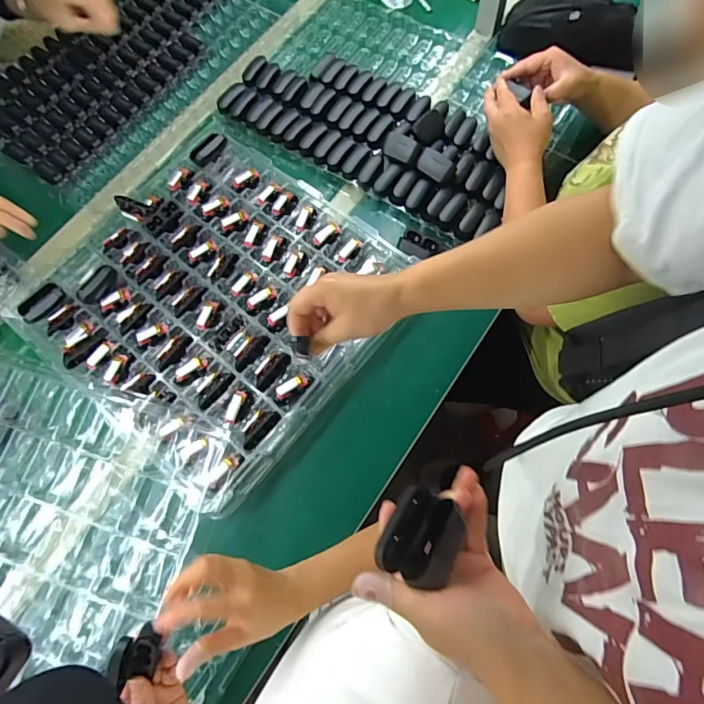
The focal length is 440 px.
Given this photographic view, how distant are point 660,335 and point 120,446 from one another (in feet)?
1.992

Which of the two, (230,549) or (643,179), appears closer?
(643,179)

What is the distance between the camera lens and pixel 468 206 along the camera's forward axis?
0.721 meters

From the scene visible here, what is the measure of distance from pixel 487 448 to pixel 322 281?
3.133 ft

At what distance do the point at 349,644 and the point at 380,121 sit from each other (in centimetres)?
76.6

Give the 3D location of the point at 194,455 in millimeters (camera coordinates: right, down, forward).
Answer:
(-205, 135, 591)

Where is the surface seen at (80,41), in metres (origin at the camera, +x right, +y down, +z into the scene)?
(-0.523, -0.599, 0.875)

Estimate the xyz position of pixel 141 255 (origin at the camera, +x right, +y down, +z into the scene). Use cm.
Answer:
(-32.9, -15.1, 70.9)

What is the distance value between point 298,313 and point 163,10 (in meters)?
0.867

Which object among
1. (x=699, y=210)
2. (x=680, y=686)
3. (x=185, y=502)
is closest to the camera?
(x=680, y=686)

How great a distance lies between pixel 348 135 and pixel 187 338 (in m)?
0.445

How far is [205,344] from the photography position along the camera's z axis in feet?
2.117

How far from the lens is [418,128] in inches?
28.60

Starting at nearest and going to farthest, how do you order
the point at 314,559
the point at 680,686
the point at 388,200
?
1. the point at 680,686
2. the point at 314,559
3. the point at 388,200

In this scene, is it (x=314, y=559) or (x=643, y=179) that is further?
(x=314, y=559)

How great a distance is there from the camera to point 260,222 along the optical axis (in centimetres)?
72.0

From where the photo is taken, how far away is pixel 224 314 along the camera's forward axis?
66.2cm

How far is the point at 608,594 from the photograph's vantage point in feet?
0.860

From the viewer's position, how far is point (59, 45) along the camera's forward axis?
2.888ft

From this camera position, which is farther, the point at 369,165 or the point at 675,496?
the point at 369,165

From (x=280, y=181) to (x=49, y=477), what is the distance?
1.828 feet

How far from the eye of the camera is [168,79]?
2.782 ft

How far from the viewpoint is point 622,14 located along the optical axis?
76.6 centimetres
